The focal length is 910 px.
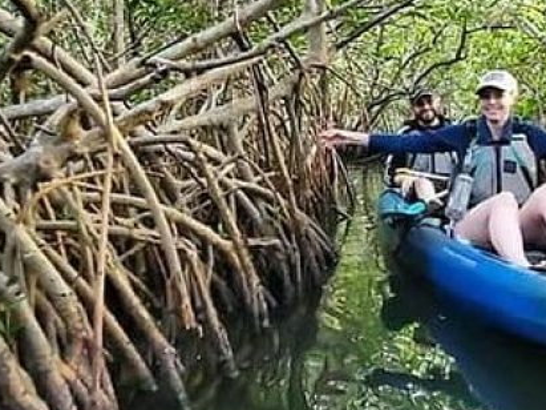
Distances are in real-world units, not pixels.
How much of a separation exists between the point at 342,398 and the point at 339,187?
6.68 meters

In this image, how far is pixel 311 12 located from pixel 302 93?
1.94ft

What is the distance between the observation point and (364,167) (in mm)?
18915

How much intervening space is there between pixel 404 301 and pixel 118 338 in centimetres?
288

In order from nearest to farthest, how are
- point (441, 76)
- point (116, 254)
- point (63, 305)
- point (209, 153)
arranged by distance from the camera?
point (63, 305) → point (116, 254) → point (209, 153) → point (441, 76)

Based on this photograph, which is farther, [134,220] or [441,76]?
[441,76]

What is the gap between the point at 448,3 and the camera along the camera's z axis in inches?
384

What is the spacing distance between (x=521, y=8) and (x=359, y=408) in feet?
22.7

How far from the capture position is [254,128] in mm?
6294

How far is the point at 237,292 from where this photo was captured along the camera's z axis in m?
4.83

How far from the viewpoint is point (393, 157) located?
26.2ft

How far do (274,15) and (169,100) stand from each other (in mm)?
3358

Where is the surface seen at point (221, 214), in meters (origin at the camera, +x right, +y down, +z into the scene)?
(-0.25, 0.05, 4.29)

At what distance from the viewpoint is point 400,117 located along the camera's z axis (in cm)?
2419

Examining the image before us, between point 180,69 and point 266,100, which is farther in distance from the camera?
point 266,100

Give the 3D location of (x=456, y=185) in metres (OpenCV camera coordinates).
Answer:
(1.01, -0.11, 5.04)

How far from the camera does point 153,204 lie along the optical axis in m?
3.15

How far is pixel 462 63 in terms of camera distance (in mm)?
17307

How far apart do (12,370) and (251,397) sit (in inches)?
60.5

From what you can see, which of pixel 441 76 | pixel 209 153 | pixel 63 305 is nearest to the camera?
pixel 63 305

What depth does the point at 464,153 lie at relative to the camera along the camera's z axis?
5045mm

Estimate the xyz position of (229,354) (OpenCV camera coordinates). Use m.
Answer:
(-0.19, 0.65, 4.03)
